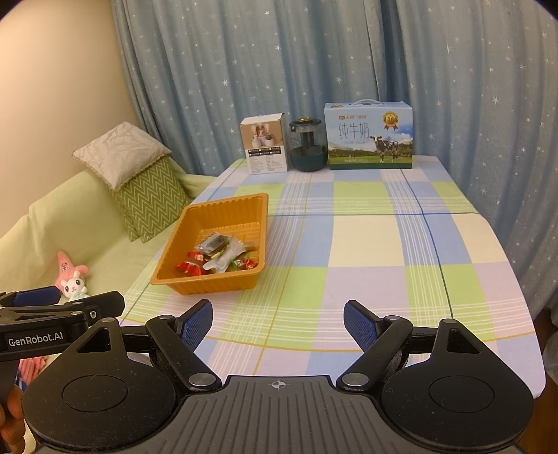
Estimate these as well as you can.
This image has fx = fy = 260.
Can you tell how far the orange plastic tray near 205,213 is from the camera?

0.631 metres

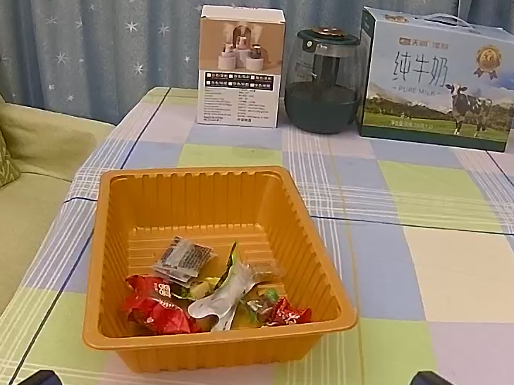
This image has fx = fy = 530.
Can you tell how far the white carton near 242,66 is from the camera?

0.806 metres

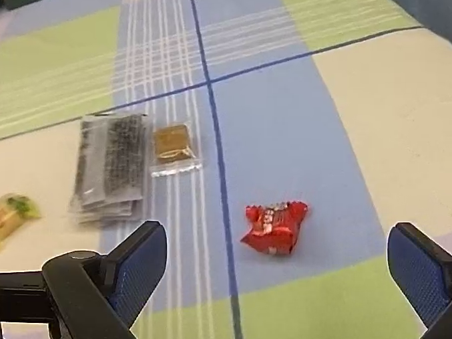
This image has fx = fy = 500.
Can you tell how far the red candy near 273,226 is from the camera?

0.229 metres

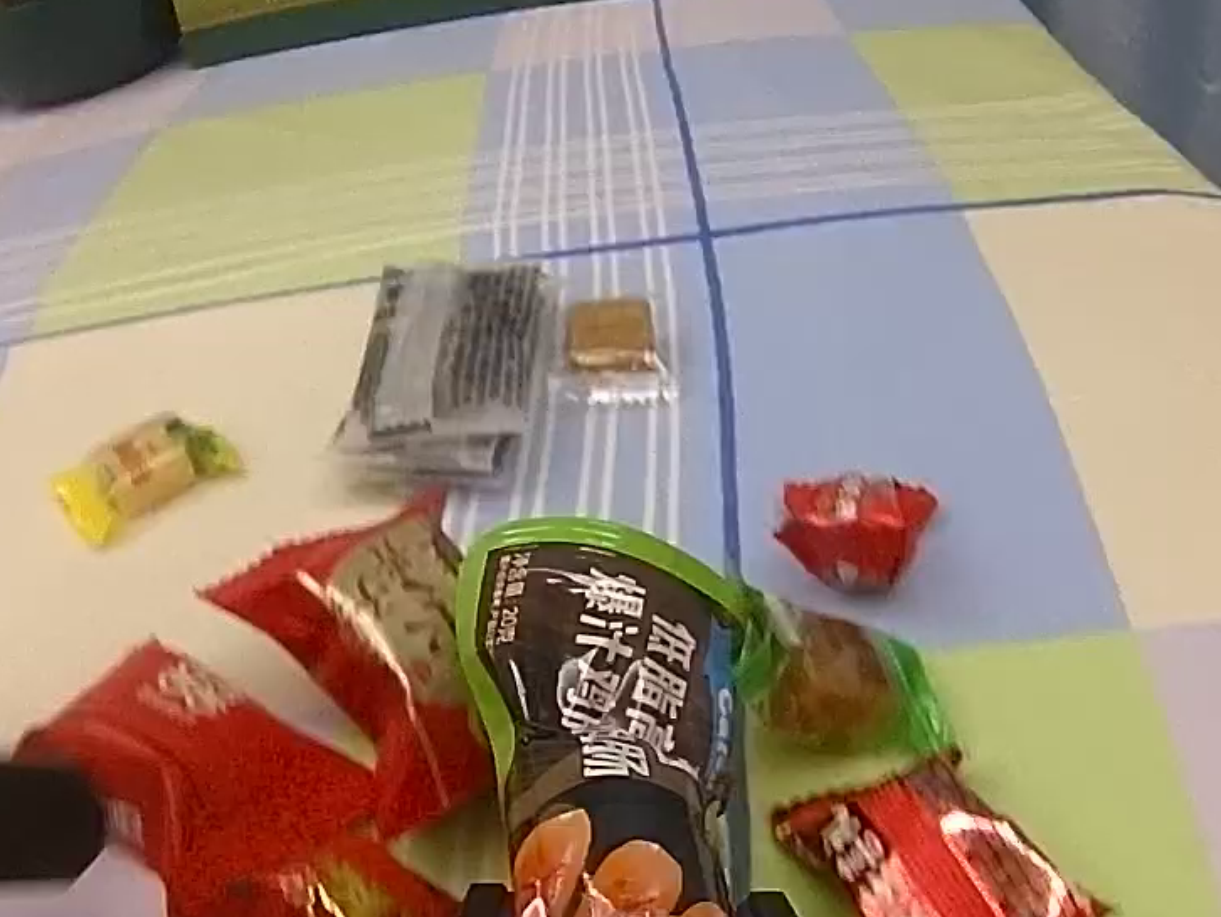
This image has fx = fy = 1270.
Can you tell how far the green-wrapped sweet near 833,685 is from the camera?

0.209 metres

